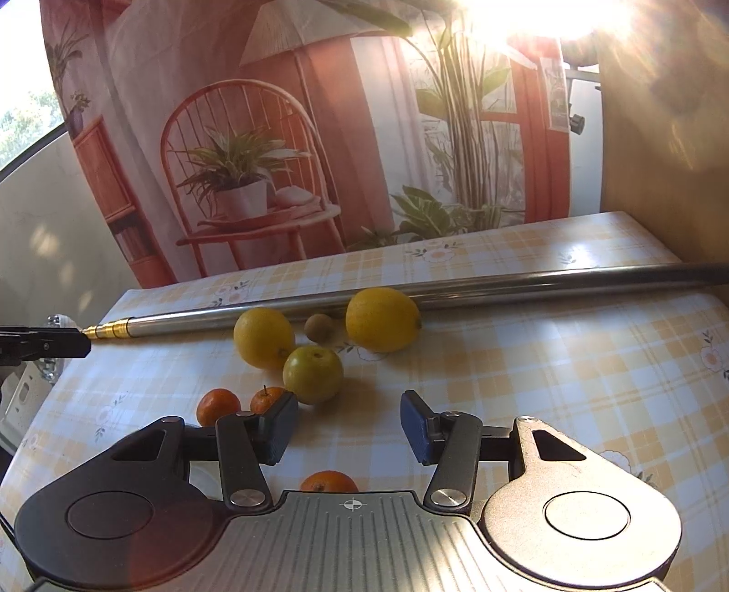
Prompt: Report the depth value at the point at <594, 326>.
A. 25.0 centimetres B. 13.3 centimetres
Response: A. 25.0 centimetres

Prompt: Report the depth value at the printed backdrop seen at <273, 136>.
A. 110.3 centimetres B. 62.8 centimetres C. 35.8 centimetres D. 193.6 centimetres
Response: B. 62.8 centimetres

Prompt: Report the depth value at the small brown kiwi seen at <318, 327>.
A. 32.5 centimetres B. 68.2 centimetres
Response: A. 32.5 centimetres

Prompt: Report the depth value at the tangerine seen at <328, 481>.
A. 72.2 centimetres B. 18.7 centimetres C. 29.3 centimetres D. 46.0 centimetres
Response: B. 18.7 centimetres

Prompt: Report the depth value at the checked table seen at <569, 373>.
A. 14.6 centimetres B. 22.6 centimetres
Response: B. 22.6 centimetres

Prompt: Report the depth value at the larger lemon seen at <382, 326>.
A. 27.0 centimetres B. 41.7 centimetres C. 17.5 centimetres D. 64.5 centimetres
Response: A. 27.0 centimetres

